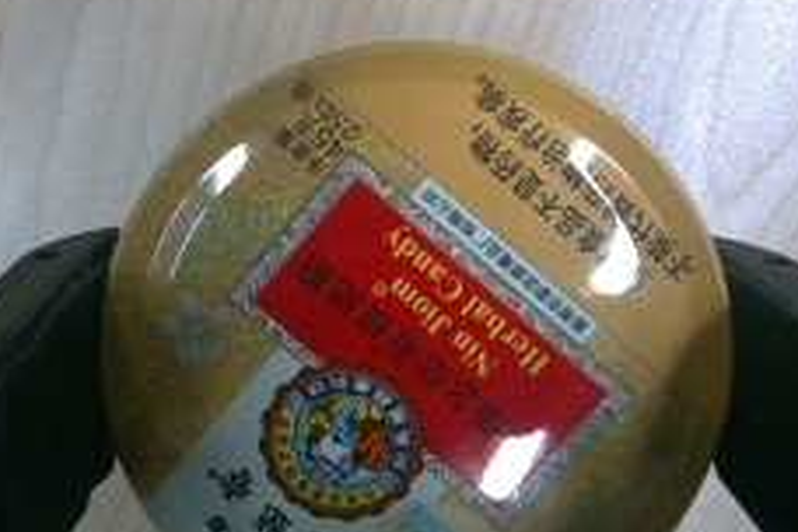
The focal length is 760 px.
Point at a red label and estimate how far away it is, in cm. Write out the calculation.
Pixel: (372, 295)
Edge pixels: (305, 238), (552, 450)
Apparent size = √((552 − 305)² + (450 − 238)²) = 326 px
True size ≈ 3.5 cm
Depth = focal length × true size / apparent size = 760 × 3.5 / 326 = 8.2 cm
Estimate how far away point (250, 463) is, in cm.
8.4
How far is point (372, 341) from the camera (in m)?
0.081
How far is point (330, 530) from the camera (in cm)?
8.5
